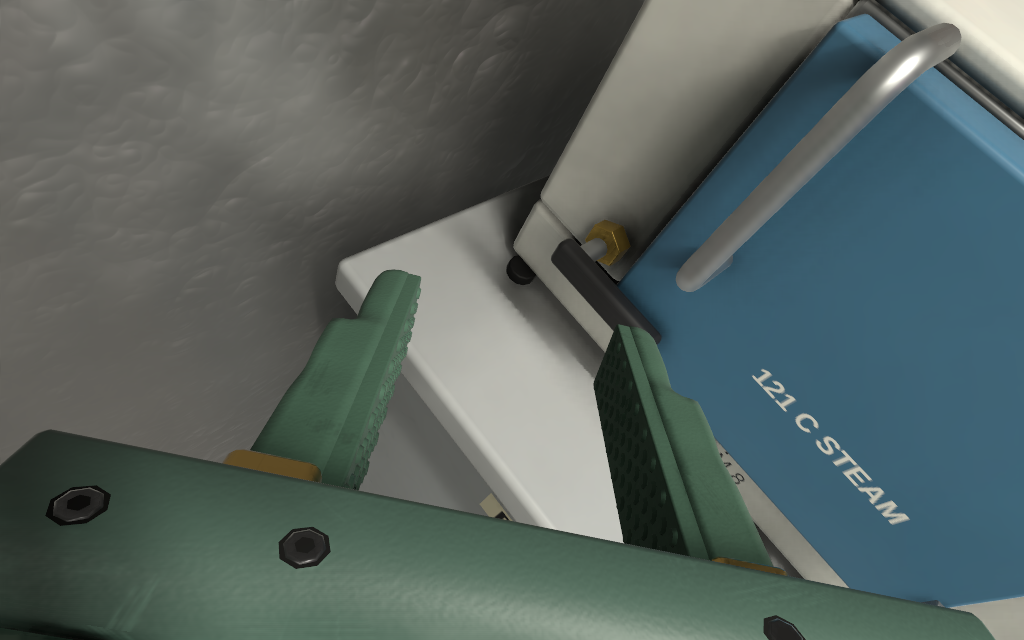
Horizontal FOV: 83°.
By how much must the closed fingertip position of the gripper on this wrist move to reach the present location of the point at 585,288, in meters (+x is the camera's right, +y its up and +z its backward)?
(0.040, 0.020, -0.166)

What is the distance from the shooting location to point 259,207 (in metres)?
0.344

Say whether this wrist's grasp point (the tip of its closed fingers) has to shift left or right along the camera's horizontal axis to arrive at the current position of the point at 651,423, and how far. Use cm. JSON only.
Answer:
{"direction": "right", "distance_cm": 2.8}

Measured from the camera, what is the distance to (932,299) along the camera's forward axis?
213 mm

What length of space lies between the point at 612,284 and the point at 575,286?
2.1 cm

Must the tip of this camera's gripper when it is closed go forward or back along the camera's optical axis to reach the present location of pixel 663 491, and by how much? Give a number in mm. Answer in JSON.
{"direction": "back", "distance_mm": 54}

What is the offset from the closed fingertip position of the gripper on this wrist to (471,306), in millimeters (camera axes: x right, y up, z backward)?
(-27, 12, -240)

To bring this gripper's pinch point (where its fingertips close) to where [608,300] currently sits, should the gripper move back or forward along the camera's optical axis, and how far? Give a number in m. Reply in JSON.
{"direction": "forward", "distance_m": 0.158}

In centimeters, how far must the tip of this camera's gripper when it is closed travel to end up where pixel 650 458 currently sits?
5.7

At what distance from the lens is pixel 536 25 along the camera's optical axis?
15.11 inches

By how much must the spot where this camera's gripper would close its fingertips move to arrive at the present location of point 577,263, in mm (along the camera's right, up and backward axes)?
(36, 34, -163)

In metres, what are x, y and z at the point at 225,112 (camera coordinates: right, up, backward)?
(-0.136, 0.098, -0.276)

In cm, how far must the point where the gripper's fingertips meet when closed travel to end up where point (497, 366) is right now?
22.3

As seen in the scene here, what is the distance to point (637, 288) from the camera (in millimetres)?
311

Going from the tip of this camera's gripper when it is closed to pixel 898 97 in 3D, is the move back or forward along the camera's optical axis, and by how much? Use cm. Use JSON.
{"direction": "forward", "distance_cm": 4.2}

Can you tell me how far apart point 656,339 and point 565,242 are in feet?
0.236

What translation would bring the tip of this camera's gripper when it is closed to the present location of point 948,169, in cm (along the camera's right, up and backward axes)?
(14.5, 5.3, -4.1)

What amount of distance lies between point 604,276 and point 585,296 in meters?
0.016

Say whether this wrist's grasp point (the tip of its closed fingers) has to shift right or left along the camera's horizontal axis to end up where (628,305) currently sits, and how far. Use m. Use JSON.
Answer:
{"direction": "right", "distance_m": 0.062}

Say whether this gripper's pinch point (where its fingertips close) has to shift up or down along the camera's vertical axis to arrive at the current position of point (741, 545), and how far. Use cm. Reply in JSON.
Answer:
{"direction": "down", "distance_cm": 3.2}
